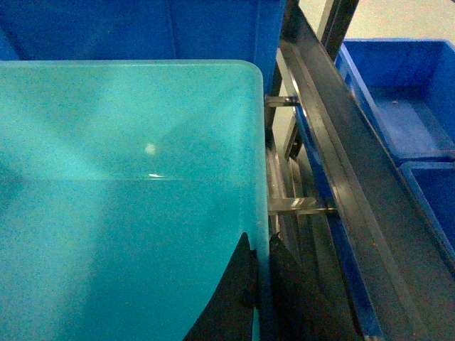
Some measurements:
From the wrist camera's view, if the gripper slides left, is it moving toward or away from the sloping rail at (x=334, y=177)?
Answer:
Away from.
If you cut the photo in half but wanted to keep the sloping rail at (x=334, y=177), which half would you keep, right or left?
Answer:
Right.
